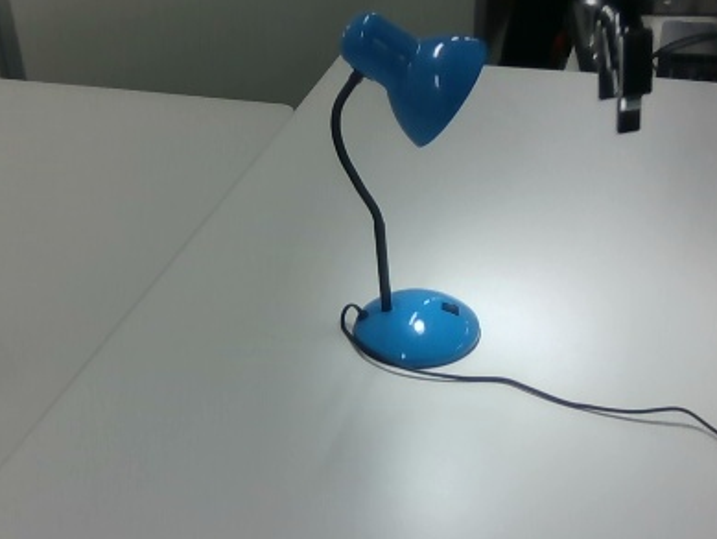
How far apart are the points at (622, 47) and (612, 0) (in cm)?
4.5
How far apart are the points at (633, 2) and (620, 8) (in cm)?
1.2
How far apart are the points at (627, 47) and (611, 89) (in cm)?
13.9
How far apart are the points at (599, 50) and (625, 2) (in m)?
0.098
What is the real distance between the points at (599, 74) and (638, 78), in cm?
9.3
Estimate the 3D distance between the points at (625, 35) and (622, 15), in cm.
2.9
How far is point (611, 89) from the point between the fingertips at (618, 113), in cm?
4.2
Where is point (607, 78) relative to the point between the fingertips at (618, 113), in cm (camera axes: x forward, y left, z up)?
2.2, 0.4, 4.0
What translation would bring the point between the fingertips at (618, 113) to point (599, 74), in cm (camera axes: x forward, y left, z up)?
2.0, 1.2, 4.3
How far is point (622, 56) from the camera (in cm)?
100.6
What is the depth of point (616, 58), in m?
1.050
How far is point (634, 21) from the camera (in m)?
1.016
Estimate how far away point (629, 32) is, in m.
1.005
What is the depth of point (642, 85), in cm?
101.9
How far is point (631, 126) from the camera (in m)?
1.056
